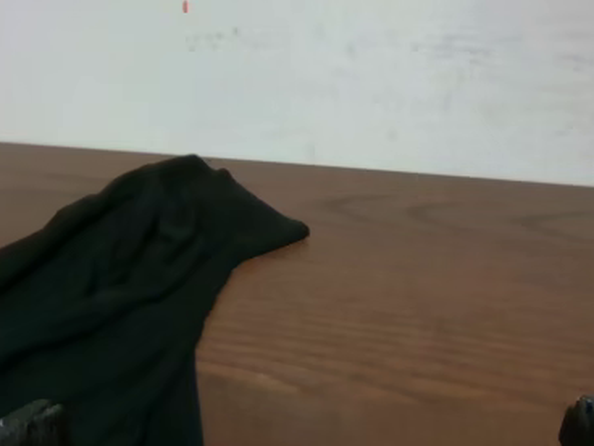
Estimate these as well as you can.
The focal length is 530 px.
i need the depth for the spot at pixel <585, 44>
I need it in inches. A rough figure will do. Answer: 21 in
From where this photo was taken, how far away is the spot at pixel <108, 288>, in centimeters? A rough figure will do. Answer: 37 cm
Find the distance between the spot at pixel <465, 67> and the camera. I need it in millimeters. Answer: 557 mm
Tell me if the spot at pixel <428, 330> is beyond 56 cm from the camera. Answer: nope
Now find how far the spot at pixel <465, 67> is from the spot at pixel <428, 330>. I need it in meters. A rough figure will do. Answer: 0.32 m
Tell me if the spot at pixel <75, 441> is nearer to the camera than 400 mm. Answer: yep
